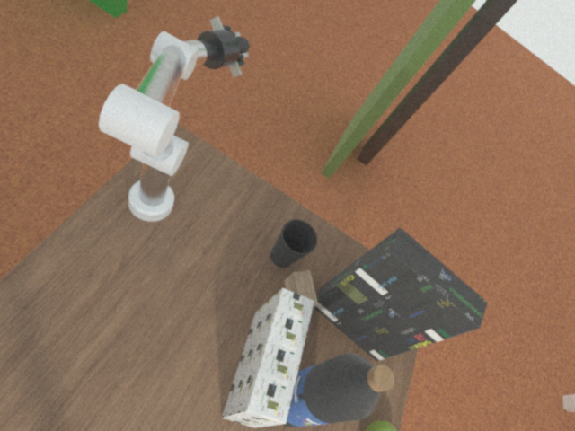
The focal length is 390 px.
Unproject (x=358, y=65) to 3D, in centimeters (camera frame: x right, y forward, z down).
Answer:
(50.8, 271.9, -106.3)

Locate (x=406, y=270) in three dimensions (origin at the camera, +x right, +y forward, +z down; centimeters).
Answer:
(18.9, 60.3, 8.8)

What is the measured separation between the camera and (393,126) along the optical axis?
1.98 m

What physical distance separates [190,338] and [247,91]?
5.649 ft

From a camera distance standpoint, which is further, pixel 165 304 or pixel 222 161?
pixel 222 161

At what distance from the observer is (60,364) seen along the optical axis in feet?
2.09

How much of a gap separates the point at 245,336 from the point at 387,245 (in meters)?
0.34

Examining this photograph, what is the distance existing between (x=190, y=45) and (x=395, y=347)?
731mm

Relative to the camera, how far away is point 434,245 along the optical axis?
2148 mm

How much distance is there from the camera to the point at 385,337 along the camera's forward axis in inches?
29.62

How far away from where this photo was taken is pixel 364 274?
66.8cm

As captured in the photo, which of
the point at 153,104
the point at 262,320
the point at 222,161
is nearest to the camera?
the point at 153,104

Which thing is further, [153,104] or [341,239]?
[341,239]

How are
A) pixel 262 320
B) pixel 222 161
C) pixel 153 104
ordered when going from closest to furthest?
pixel 153 104
pixel 262 320
pixel 222 161

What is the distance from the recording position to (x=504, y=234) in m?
2.43

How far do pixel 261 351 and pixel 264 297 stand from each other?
20.2cm

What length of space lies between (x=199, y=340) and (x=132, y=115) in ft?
1.43

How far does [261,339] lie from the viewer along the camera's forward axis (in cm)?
64.4

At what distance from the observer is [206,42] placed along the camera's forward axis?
842 millimetres

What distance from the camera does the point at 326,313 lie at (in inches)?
32.42

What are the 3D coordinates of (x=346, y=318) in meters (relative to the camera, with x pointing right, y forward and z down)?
(0.122, 0.791, 0.211)

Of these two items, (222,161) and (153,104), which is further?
(222,161)

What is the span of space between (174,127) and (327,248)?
51.4cm
